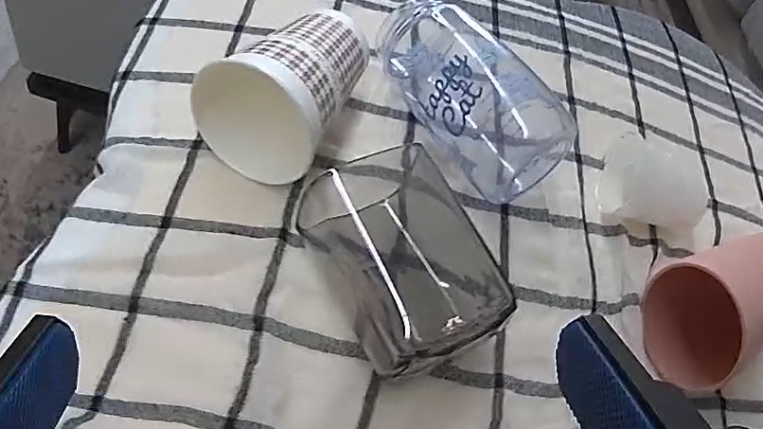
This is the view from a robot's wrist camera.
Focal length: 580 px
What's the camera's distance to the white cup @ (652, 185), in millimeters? 301 mm
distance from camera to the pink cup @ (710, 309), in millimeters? 270 mm
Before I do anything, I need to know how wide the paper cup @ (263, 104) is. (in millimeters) 60 mm
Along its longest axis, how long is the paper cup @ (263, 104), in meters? 0.096 m
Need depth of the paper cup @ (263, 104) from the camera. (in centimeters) 27.9 cm
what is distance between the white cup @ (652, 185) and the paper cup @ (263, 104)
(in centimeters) 22.7 cm
